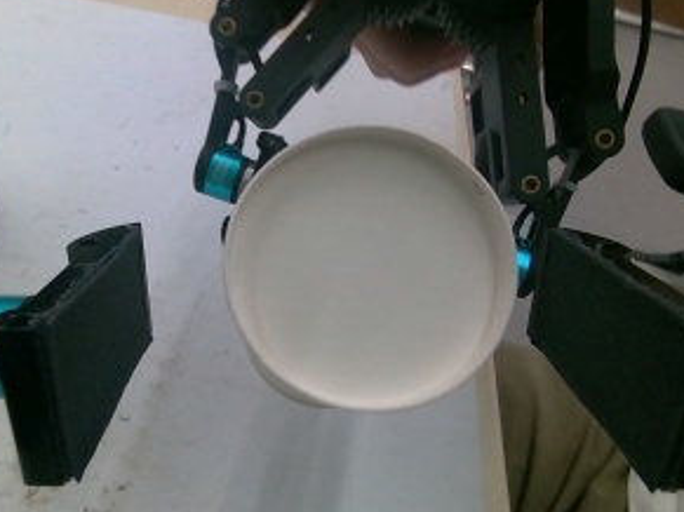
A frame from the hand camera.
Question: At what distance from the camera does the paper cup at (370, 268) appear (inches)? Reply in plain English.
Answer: I'd say 4 inches.

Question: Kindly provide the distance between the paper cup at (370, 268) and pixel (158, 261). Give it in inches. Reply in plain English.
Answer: Straight line: 8 inches.

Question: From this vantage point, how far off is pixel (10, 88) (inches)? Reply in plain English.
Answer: 13 inches, roughly.

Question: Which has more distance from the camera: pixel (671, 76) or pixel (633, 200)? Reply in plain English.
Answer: Pixel (671, 76) is further away.

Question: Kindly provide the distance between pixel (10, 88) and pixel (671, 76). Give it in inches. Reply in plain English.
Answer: My estimate is 99 inches.

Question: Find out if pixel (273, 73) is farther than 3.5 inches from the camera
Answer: yep

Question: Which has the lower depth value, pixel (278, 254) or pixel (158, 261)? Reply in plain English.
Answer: Looks like pixel (278, 254).

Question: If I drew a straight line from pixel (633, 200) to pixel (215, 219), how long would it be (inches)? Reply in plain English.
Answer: Roughly 57 inches in a straight line.

